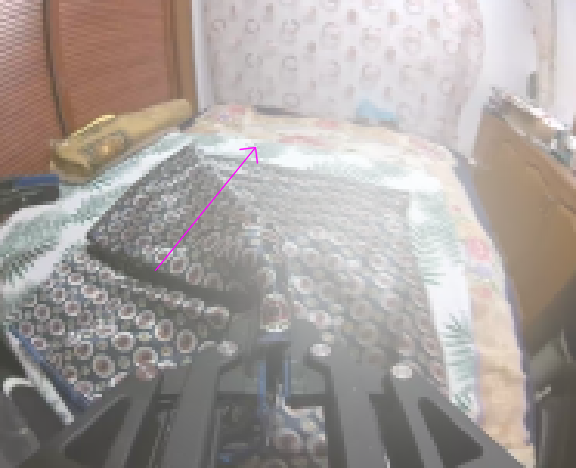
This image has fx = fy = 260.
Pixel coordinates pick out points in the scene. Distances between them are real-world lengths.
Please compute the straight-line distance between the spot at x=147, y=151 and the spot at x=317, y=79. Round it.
Approximately 69 in.

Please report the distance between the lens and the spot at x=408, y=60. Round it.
Estimated at 57 in.

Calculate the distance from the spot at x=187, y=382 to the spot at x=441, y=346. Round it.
The distance is about 6 in.

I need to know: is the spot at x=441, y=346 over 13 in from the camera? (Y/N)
N

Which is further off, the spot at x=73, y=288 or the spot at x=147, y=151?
The more distant is the spot at x=147, y=151.

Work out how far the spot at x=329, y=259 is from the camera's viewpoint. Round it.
Looks like 8 in.

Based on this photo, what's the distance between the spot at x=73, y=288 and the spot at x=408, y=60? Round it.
approx 83 in

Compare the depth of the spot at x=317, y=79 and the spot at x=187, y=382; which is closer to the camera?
The spot at x=187, y=382 sits closer.

